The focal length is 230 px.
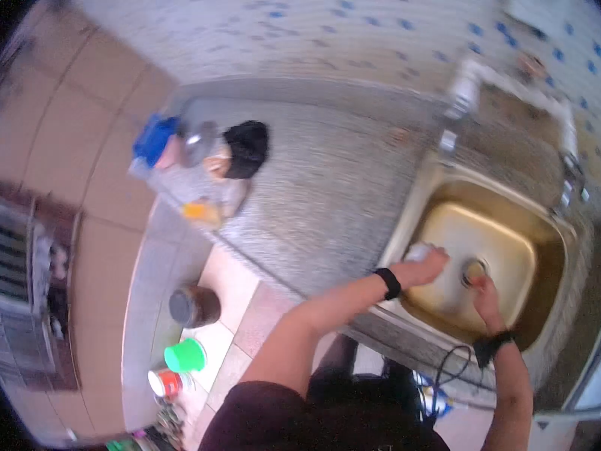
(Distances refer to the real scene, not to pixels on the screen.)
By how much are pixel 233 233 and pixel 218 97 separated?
70.1 cm

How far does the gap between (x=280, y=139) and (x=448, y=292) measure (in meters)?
0.769

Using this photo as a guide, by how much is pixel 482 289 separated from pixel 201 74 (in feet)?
4.607

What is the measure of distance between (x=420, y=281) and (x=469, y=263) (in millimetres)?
353

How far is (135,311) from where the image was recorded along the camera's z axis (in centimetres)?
157.3

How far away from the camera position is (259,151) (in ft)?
2.518

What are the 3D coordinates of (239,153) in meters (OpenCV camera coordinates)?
(-0.220, -0.256, 0.783)

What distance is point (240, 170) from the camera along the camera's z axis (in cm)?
78.2

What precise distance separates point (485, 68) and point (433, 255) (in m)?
0.377

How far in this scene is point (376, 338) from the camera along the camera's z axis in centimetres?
49.5

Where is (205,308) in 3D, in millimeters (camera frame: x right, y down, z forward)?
(-863, 747, 1869)

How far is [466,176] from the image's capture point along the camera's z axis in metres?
0.493

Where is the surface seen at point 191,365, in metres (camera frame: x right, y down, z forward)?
(-1.098, 1.372, 1.783)

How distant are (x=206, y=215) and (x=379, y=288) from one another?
0.567 meters

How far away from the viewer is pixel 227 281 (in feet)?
5.757

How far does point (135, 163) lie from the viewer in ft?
3.990

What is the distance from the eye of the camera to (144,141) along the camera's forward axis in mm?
1152

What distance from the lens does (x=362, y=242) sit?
574mm
